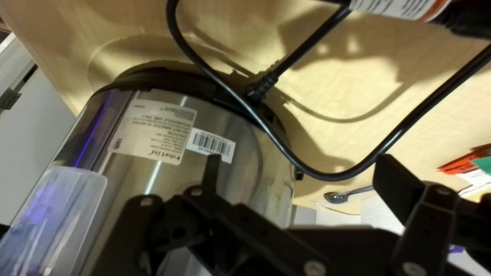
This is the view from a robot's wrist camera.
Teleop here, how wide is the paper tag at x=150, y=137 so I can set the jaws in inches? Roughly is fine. 2
